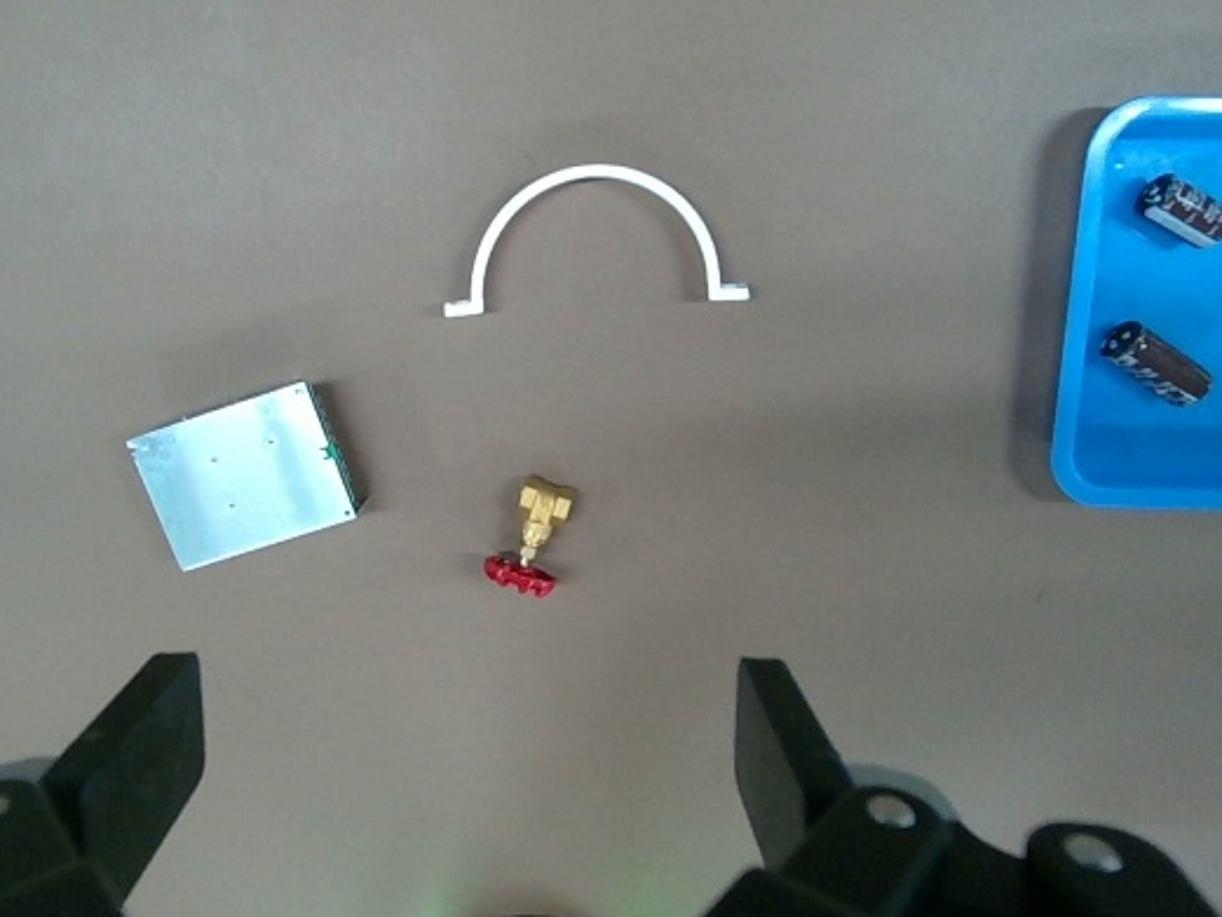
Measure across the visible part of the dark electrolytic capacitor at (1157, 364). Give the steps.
Real span ≈ 6.8 cm
Endpoints: (1112, 331), (1203, 398)
Span in the image = √((1203 - 1112)² + (398 - 331)²) = 113 px
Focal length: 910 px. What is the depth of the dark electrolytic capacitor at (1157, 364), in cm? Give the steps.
Distance = focal length × real span / span in the image = 910 × 6.8 / 113 = 54.8 cm
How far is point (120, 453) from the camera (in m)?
0.645
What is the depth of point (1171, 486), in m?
0.597
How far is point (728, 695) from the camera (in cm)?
66.2
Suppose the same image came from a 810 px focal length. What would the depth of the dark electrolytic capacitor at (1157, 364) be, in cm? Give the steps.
Distance = focal length × real span / span in the image = 810 × 6.8 / 113 = 48.7 cm
